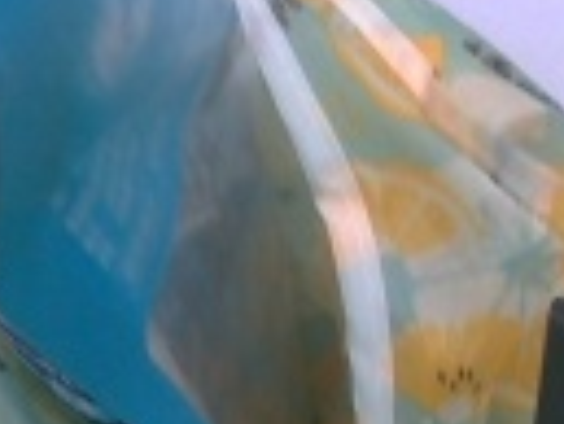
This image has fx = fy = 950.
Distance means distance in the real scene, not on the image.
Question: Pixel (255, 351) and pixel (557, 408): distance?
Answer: 8.7 centimetres

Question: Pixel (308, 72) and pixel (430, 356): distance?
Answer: 5.5 centimetres

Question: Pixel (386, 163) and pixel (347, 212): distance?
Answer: 1.2 centimetres

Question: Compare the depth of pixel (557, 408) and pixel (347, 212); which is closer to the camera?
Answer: Pixel (557, 408)

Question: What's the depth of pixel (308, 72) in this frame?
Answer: 17.6 centimetres

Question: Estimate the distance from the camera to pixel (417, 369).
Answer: 16.2 centimetres

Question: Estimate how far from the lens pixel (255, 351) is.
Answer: 17.6 centimetres

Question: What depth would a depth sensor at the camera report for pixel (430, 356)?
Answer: 16.3 centimetres

